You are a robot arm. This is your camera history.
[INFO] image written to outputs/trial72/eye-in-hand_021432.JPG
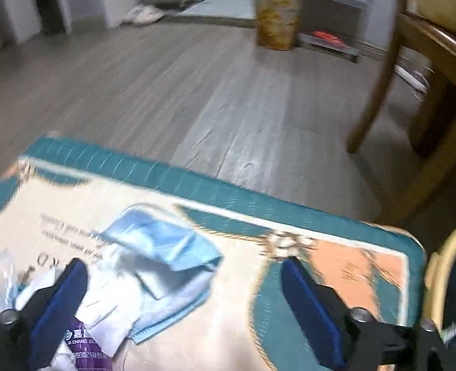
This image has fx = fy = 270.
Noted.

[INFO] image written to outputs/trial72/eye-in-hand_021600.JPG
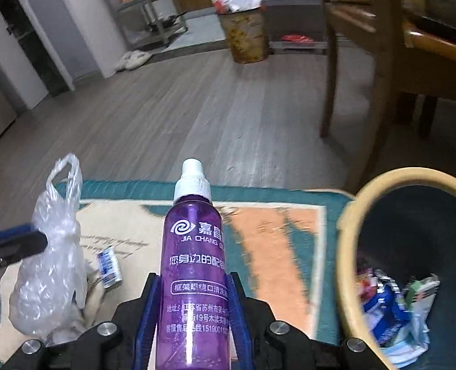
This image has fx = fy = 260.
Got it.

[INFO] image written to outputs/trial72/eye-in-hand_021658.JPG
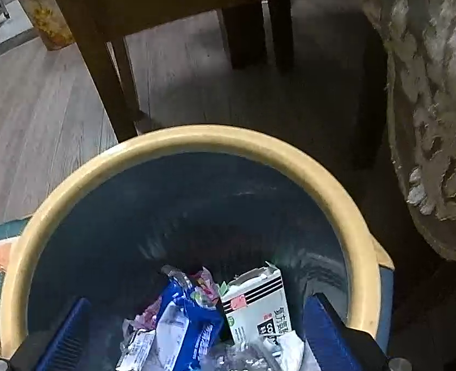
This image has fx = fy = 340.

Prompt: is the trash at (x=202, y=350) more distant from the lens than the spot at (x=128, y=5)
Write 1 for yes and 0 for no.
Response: 1

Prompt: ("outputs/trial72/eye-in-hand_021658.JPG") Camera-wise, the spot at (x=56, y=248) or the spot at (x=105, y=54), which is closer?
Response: spot at (x=56, y=248)

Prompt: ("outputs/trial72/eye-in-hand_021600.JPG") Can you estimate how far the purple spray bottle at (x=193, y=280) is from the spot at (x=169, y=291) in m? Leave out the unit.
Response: 0.012

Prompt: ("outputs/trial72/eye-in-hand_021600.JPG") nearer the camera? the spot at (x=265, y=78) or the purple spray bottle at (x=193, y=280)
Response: purple spray bottle at (x=193, y=280)

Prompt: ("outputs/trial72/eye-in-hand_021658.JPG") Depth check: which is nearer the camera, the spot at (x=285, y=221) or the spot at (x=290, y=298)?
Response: spot at (x=285, y=221)

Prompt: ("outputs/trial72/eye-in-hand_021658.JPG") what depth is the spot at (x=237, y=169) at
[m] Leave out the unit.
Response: 0.280

